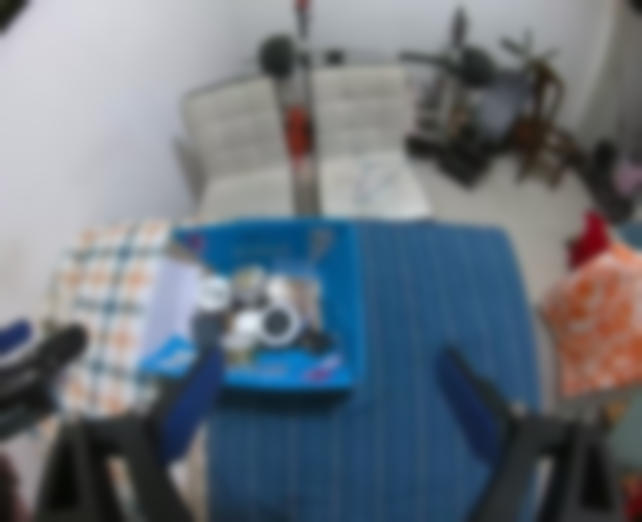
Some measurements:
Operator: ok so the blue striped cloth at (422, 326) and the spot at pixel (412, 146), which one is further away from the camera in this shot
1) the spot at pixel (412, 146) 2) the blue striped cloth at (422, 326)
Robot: 1
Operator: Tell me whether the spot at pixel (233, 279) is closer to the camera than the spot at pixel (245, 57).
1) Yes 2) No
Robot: 1
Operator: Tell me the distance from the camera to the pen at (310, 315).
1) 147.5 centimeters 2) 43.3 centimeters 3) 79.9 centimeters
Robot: 2
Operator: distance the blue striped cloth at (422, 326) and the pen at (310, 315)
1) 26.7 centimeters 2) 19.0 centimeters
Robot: 2
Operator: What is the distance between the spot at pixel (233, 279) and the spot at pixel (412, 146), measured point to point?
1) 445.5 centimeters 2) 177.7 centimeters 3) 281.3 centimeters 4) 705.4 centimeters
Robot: 2
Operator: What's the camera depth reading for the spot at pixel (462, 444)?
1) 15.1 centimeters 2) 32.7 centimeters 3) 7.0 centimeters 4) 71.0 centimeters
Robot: 2
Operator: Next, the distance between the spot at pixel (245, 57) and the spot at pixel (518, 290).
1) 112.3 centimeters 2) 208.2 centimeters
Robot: 2
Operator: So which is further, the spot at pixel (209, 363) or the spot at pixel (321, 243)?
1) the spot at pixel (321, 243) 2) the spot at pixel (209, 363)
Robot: 1
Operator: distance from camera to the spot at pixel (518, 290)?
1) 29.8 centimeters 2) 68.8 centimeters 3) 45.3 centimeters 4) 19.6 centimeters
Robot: 3
